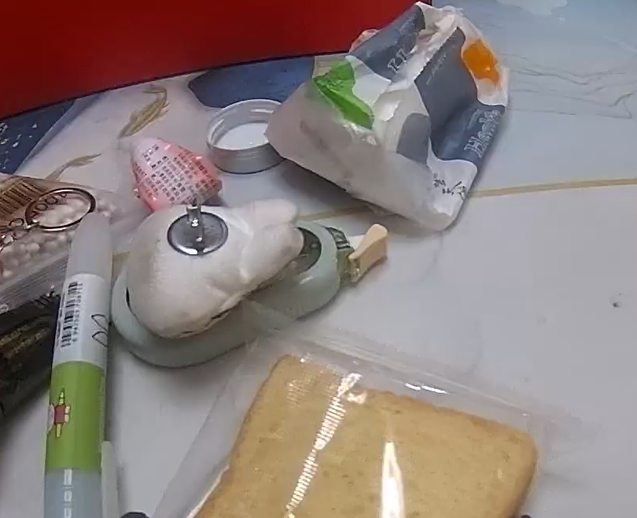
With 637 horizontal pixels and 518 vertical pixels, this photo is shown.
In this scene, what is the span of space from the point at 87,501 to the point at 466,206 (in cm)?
17.5

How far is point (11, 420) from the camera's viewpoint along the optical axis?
0.609ft

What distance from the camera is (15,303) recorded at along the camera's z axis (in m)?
0.191

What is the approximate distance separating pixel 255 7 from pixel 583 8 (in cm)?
23.1

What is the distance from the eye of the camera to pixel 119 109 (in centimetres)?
31.3

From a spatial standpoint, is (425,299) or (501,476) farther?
(425,299)

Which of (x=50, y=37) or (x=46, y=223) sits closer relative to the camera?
(x=46, y=223)

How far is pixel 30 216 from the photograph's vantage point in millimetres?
219

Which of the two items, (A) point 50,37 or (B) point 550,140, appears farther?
(A) point 50,37

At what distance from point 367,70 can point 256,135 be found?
0.257 feet

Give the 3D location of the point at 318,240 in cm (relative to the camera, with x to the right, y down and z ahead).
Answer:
(0.0, -0.7, 20.5)

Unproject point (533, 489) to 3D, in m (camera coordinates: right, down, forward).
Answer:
(0.063, 0.065, 0.153)

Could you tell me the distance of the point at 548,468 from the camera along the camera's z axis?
15.7 cm

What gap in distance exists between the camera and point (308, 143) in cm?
22.2

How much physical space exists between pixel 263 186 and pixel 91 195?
0.073m

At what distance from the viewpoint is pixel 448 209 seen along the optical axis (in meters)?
0.220

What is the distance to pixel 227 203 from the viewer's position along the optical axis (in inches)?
9.70
